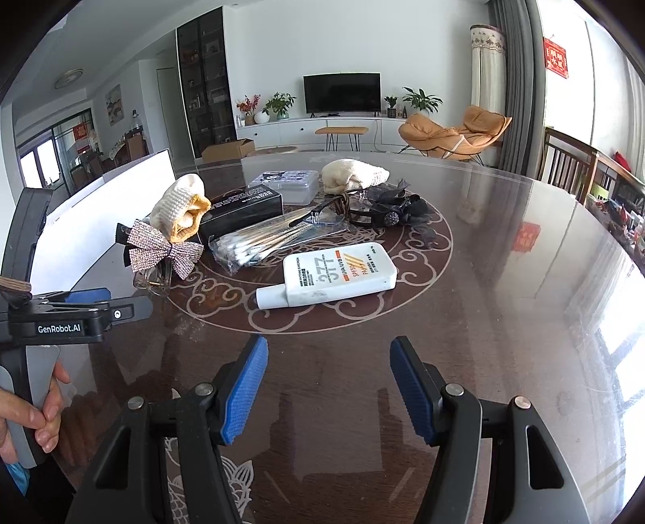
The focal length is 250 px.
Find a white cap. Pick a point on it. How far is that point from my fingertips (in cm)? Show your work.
Where the fingertips would meet: at (328, 345), depth ~ 12.9 cm
White cap: at (269, 297), depth ~ 17.1 cm
Forward = object depth - fingertip depth = 17.1 - 12.9 = 4.2 cm
Right of the fingertips ~ -4.1 cm
Down from the fingertips ~ -2.2 cm
Straight-line distance = sqrt(forward**2 + right**2 + down**2) = sqrt(4.2**2 + (-4.1)**2 + (-2.2)**2) = 6.3 cm
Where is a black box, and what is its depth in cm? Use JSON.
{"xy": [236, 210], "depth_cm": 24.3}
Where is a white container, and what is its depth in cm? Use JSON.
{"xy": [337, 273], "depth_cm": 17.3}
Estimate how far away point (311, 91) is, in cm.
225.0
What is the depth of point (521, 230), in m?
0.25
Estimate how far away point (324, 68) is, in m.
2.05
